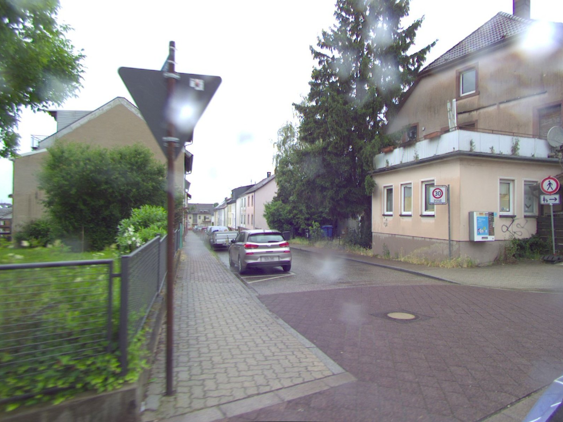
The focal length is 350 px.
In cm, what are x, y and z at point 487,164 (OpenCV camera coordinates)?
(768, -166, 1288)

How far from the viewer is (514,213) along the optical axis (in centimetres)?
1323

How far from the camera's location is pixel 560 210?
530 inches

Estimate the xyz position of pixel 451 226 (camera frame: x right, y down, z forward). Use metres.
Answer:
(6.29, 0.54, 12.85)

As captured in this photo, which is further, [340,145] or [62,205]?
[340,145]

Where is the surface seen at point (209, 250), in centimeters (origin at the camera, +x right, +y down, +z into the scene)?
(-460, 241, 2251)

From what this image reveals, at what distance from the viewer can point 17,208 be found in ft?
77.9

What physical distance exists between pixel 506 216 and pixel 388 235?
5122 millimetres

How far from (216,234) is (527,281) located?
1737 centimetres

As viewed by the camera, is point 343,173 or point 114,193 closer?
point 114,193

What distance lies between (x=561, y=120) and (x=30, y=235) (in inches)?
1191

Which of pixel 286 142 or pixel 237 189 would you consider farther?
pixel 237 189

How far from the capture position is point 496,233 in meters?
12.8

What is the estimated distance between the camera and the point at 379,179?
17.7 m

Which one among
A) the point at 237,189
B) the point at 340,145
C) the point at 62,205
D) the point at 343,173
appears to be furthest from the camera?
the point at 237,189

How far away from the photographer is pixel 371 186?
17.3m

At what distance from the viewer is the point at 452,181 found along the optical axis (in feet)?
42.4

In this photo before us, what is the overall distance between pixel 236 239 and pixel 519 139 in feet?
38.3

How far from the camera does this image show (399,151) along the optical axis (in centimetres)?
1629

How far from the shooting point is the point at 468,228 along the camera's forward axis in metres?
12.6

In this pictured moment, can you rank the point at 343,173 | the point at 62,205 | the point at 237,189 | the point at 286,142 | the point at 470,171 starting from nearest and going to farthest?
the point at 470,171
the point at 62,205
the point at 343,173
the point at 286,142
the point at 237,189

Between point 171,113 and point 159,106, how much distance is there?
13cm

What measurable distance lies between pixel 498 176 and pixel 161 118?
13.7 m
